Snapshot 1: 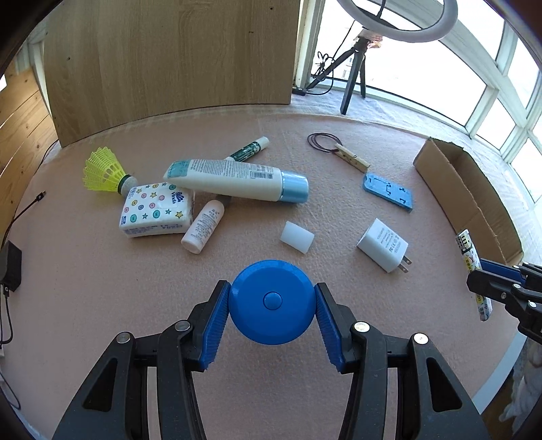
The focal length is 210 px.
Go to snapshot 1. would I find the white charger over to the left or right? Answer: Right
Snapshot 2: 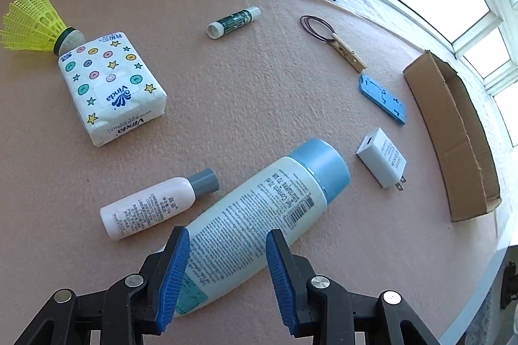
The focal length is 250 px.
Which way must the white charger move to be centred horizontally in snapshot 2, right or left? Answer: Left
